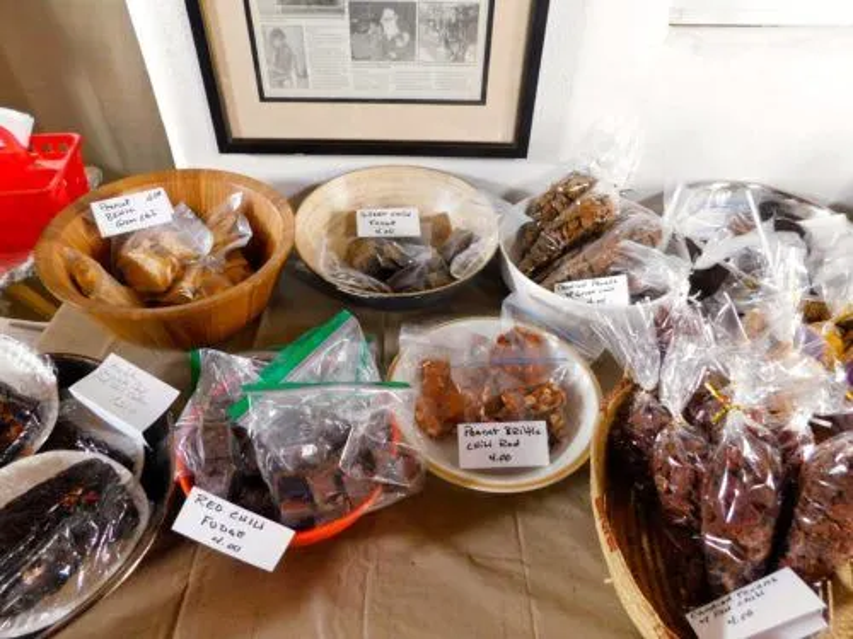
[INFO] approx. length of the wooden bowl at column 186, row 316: 0.273 metres
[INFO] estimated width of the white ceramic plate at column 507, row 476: 0.214 metres
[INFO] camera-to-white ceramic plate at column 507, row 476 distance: 0.824 metres
